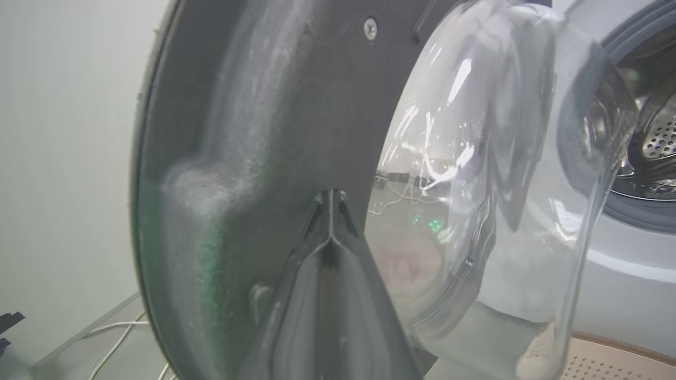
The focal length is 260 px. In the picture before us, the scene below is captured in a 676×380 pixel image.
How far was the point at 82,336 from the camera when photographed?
2.689ft

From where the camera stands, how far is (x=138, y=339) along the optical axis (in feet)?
2.670

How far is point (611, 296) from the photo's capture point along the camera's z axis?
0.434 meters

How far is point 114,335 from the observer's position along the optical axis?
833 millimetres

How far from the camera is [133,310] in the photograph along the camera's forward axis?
0.922m

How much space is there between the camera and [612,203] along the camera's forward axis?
39.4cm

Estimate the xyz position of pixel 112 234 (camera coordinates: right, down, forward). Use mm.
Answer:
(-686, 154, 767)

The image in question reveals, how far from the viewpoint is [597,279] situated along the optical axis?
43.6 centimetres

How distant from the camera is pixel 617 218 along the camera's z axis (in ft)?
1.304

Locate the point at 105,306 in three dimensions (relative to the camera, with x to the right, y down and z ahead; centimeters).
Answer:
(-80.5, 42.8, 86.2)

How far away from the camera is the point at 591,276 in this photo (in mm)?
438
